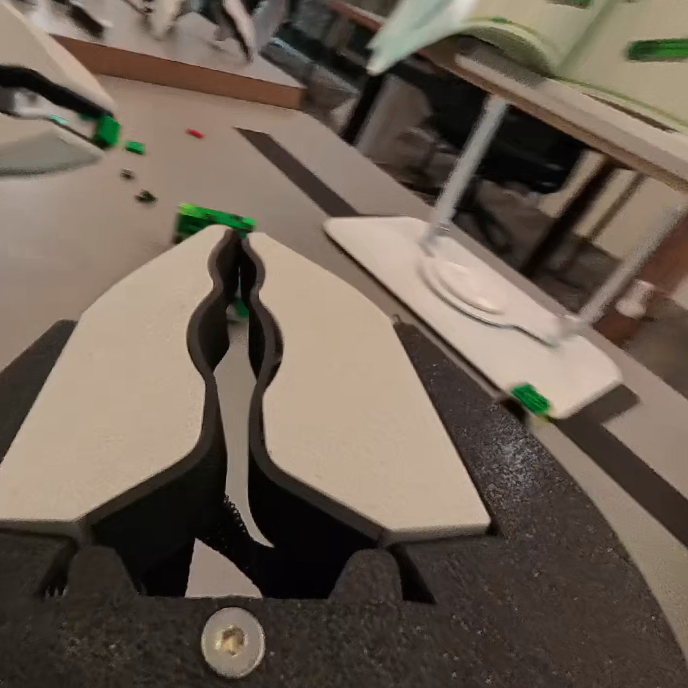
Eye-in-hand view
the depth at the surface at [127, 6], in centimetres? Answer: About 66.7 cm.
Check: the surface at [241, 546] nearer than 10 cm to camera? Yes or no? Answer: No
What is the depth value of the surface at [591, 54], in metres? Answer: 0.356 m or so.
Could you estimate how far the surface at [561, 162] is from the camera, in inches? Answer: Close to 92.5 in.
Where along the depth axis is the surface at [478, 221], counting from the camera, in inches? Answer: Roughly 104.8 in from the viewpoint.
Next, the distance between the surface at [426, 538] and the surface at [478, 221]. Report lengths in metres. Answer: I'd say 2.733 m.
